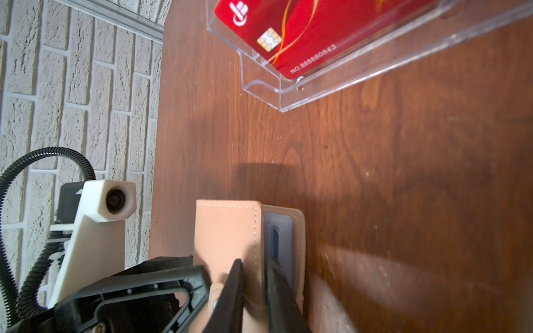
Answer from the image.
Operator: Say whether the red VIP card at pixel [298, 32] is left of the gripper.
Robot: Nope
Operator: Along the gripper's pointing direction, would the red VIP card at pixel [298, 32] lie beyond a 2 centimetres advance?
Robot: Yep
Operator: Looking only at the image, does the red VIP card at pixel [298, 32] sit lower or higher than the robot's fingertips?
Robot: Higher
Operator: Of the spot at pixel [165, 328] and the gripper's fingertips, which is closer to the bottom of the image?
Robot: The spot at pixel [165, 328]
